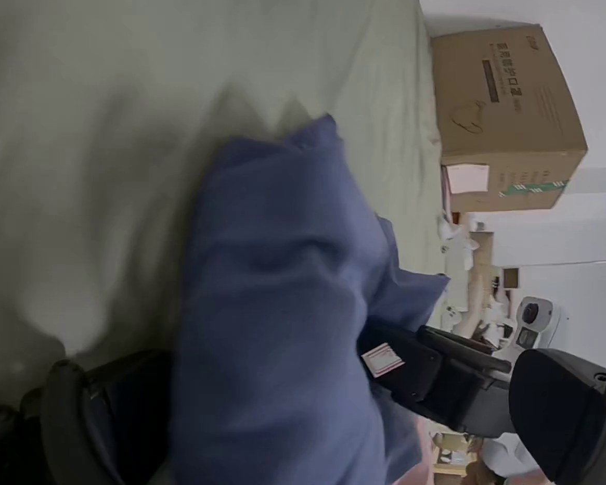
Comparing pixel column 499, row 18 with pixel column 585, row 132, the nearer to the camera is pixel column 499, row 18.
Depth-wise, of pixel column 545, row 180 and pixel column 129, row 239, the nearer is pixel column 129, row 239.
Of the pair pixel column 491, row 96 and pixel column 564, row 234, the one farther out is pixel column 564, row 234.
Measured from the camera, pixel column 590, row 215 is 1897 millimetres away.
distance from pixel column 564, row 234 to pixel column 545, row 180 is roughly 2238 millimetres
